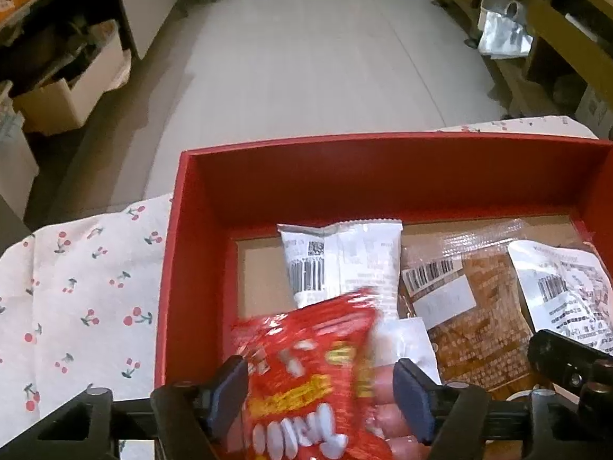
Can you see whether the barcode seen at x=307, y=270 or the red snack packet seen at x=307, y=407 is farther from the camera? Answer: The barcode
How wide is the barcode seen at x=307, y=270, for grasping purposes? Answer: About 2cm
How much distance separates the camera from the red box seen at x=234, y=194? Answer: About 22cm
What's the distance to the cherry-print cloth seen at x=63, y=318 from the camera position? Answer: About 21cm
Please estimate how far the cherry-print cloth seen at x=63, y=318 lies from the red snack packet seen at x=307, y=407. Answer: About 18cm
